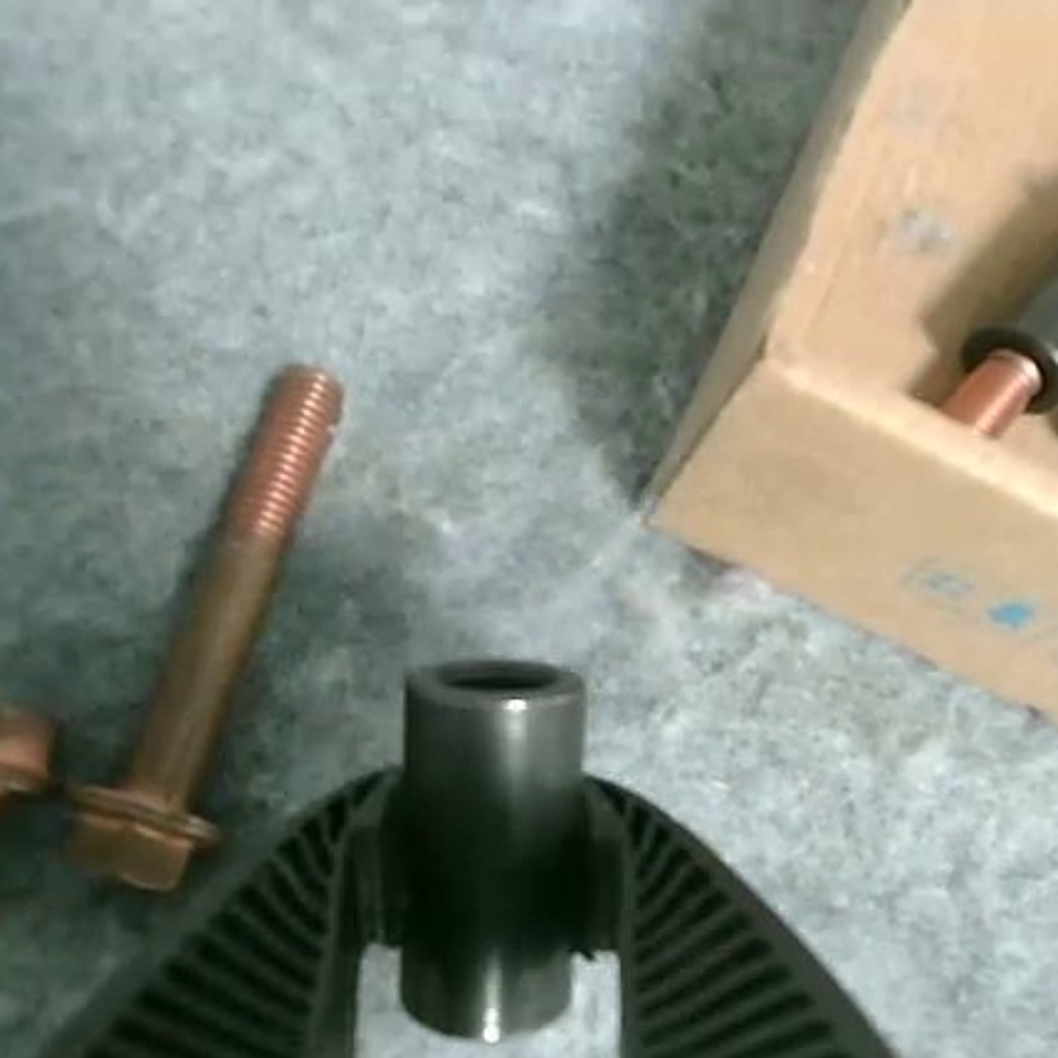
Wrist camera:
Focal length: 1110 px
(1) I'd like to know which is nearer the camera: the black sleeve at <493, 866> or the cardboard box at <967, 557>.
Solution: That's the black sleeve.
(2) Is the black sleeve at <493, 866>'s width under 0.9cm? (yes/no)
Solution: no
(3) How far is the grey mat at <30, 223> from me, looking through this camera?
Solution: Roughly 16.3cm from the viewpoint.
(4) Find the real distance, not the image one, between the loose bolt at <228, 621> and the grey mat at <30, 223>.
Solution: My estimate is 6.9cm.
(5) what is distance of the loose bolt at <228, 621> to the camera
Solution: Maybe 14.5cm.
